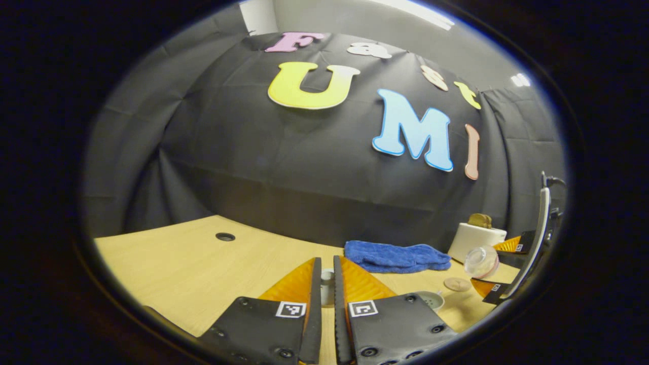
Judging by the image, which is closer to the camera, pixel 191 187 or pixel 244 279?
pixel 244 279

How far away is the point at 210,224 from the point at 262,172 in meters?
0.263

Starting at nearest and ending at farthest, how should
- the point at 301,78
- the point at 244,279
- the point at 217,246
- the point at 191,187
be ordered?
1. the point at 244,279
2. the point at 217,246
3. the point at 191,187
4. the point at 301,78

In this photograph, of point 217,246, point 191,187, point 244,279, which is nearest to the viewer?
point 244,279

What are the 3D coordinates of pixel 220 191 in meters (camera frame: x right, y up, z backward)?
(-0.372, -0.015, -0.496)

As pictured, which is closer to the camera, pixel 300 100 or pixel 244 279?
pixel 244 279

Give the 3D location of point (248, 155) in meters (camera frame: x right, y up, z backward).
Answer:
(-0.253, 0.123, -0.491)

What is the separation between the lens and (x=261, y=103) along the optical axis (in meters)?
0.488

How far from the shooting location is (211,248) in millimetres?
278

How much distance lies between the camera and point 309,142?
20.25 inches

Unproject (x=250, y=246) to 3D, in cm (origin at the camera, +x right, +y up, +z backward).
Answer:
(-19.1, -17.3, -36.7)

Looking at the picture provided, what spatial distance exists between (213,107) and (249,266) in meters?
0.668

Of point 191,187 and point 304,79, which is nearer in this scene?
point 191,187

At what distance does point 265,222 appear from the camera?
51.5cm

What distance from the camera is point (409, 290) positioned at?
258 millimetres

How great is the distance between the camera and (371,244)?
49.9cm

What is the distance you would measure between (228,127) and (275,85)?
0.256 meters

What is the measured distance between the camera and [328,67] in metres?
0.536

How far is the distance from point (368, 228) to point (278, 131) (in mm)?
479

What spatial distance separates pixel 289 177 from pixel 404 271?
1.551 ft

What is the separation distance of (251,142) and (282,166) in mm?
146

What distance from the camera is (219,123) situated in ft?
1.558

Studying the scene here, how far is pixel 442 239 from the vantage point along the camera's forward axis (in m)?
0.519
